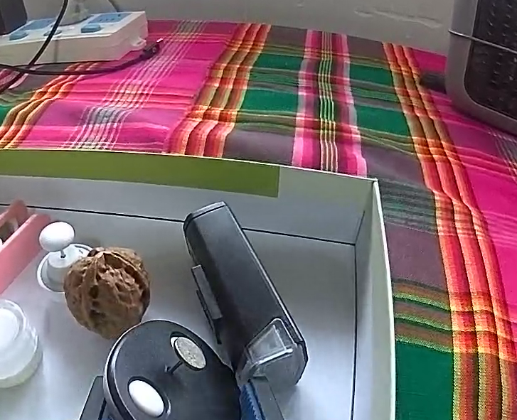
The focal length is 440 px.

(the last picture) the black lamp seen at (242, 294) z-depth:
5.1 inches.
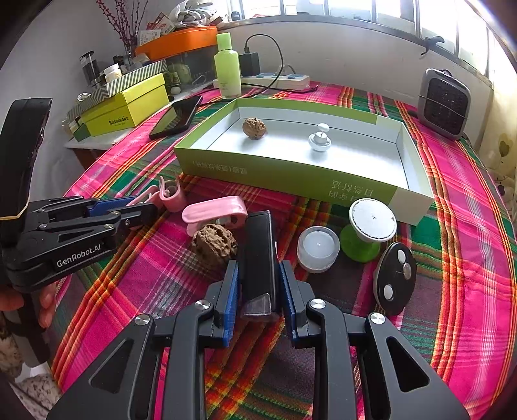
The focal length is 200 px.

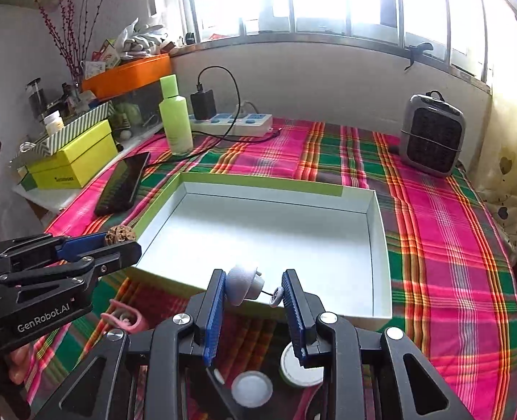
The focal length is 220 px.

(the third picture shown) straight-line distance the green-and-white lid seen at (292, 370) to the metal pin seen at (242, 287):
2.6 inches.
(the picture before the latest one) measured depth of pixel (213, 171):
7.3 inches.
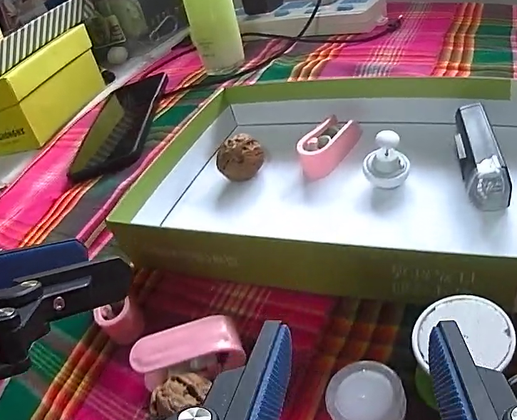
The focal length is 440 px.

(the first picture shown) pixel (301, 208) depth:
7.0 inches.
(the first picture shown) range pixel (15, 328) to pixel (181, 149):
5.4 inches.
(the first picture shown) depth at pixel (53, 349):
5.4 inches.
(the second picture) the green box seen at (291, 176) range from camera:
6.0 inches.
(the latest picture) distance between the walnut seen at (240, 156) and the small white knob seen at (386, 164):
3.6 inches.
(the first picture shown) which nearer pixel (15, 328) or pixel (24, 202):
Pixel (15, 328).
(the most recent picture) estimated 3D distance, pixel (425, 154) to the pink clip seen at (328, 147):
2.3 inches.
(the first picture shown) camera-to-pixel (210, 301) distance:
5.4 inches.
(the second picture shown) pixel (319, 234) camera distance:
4.8 inches.
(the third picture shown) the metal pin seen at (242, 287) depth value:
4.0 inches.
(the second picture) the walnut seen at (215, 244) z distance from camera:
4.7 inches.
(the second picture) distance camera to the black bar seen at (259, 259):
4.4 inches.
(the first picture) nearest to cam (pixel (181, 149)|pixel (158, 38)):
Pixel (181, 149).
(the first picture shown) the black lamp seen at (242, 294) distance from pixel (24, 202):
5.0 inches.
